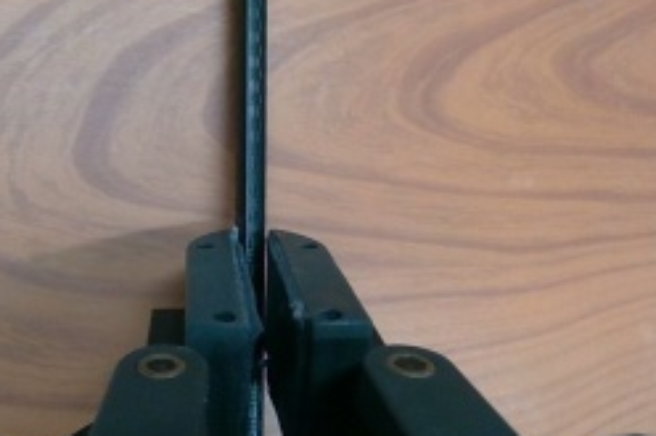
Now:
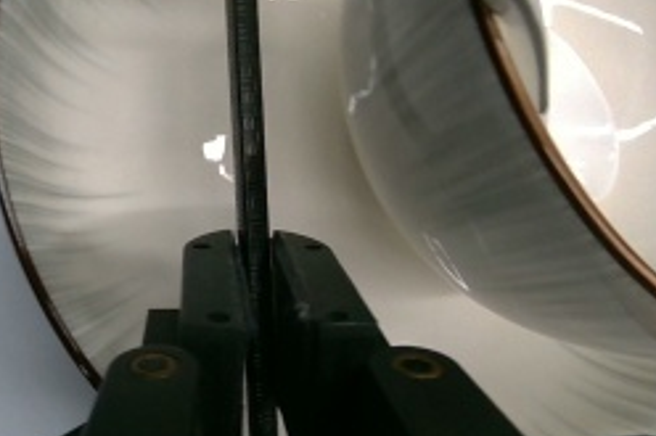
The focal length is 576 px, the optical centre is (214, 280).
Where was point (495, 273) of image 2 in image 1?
moved
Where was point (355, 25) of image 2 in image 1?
out of view
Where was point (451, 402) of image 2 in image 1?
on the gripper
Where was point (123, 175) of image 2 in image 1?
out of view
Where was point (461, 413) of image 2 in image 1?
on the gripper
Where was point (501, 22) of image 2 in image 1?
out of view
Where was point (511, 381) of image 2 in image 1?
out of view
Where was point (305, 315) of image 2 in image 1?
on the gripper
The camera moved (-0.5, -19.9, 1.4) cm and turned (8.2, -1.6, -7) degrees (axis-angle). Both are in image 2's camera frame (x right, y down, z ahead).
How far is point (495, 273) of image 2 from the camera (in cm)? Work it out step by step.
Same point in image 1: it moved, so can't triangulate
Estimated depth: about 9.1 cm
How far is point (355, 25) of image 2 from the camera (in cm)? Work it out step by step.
Same point in image 1: out of view, so can't triangulate
Estimated depth: about 9.6 cm
